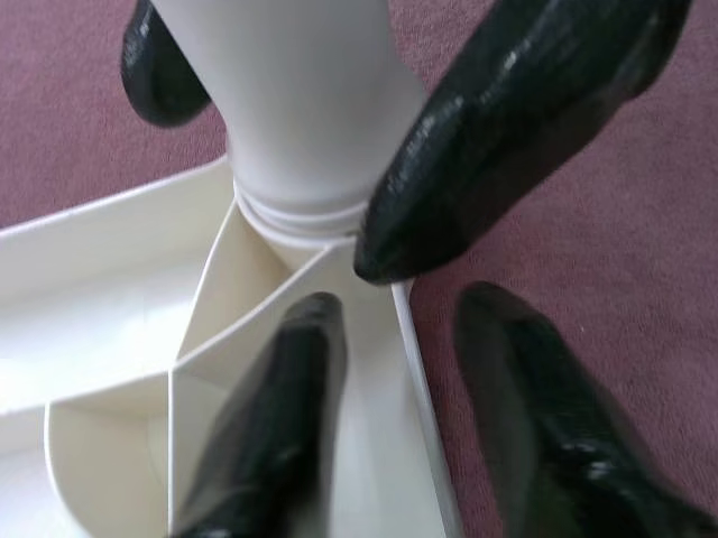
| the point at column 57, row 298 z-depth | 20.6 cm |
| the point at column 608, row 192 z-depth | 15.3 cm |
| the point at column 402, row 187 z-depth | 7.1 cm |
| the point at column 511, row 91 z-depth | 6.1 cm |
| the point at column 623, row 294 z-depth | 14.2 cm |
